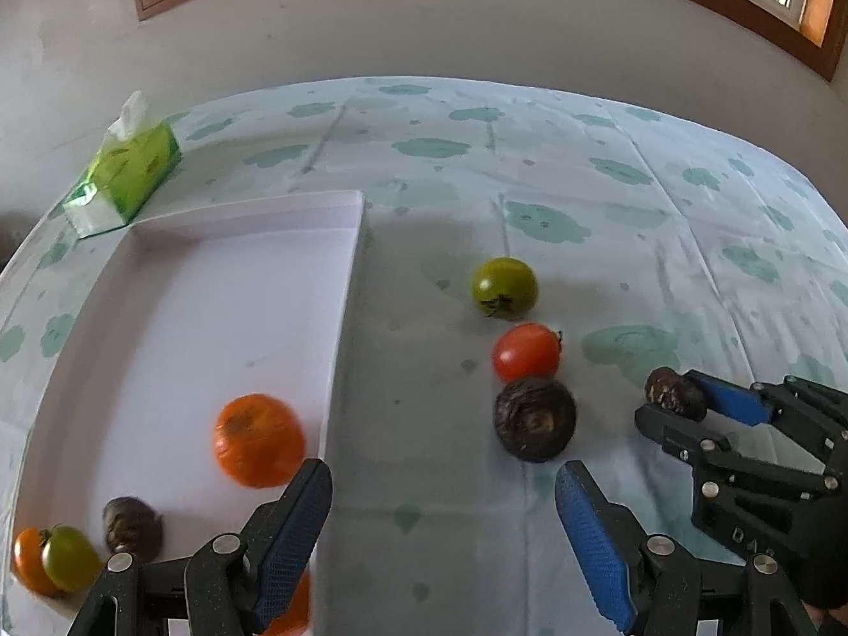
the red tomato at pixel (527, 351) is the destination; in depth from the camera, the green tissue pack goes closer
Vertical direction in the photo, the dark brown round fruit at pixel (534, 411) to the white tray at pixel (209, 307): up.
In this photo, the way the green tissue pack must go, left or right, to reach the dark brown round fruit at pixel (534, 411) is right.
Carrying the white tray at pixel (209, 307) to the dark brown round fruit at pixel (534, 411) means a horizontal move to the right in the frame.
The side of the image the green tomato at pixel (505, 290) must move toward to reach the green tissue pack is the left.
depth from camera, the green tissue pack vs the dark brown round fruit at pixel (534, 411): farther
